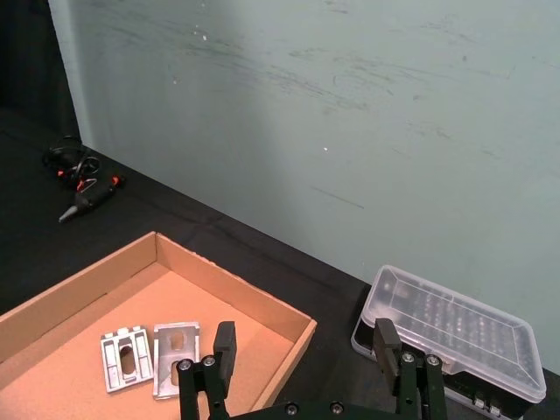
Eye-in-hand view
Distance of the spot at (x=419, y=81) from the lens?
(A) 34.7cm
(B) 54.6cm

(B) 54.6cm

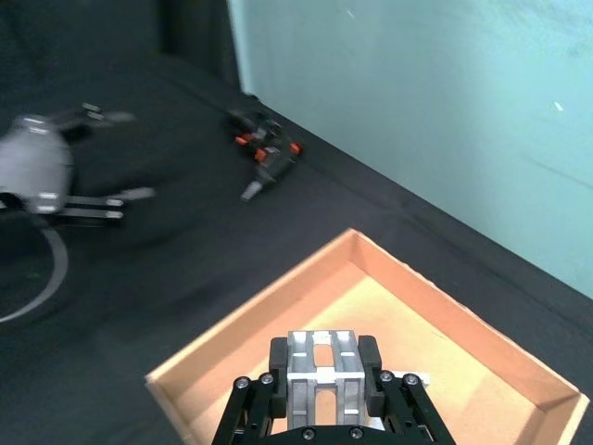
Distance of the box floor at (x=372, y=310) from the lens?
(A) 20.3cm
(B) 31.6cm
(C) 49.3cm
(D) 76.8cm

(B) 31.6cm

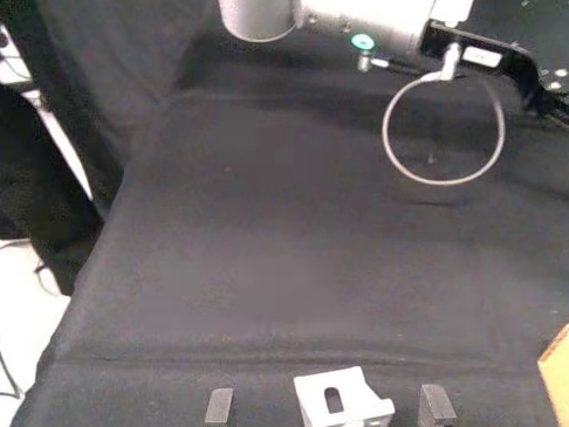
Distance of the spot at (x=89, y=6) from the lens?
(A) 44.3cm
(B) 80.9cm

(B) 80.9cm

